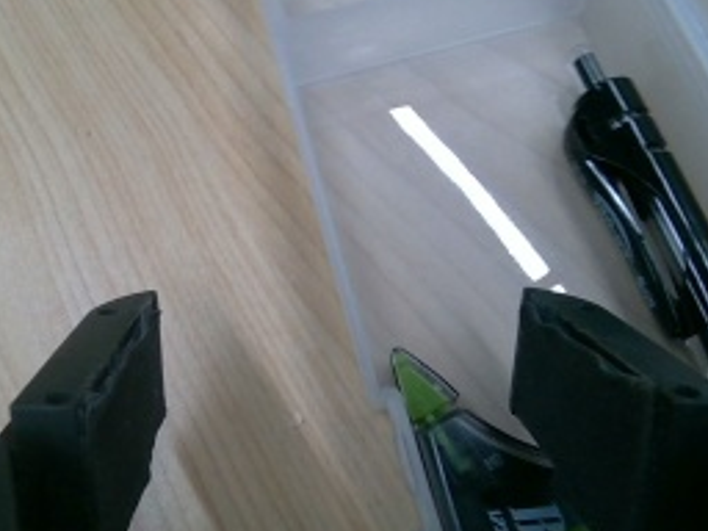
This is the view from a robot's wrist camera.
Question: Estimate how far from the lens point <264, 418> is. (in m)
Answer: 0.110

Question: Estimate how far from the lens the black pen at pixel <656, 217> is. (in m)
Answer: 0.119

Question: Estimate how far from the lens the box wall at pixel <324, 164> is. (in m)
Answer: 0.129

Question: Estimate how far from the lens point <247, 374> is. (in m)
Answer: 0.113

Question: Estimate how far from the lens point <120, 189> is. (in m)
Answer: 0.127

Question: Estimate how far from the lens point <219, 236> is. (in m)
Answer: 0.123

